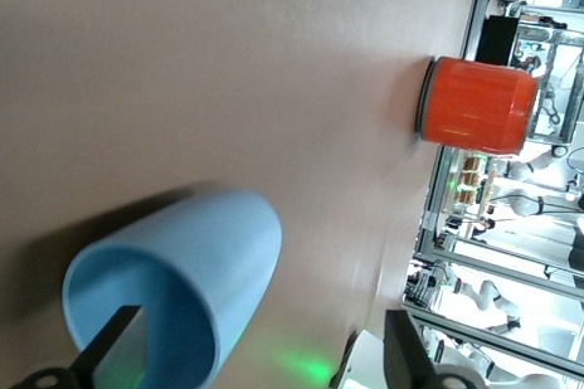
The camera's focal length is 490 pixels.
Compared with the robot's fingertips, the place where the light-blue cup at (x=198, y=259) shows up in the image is higher.
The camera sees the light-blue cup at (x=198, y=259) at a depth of 8 inches.
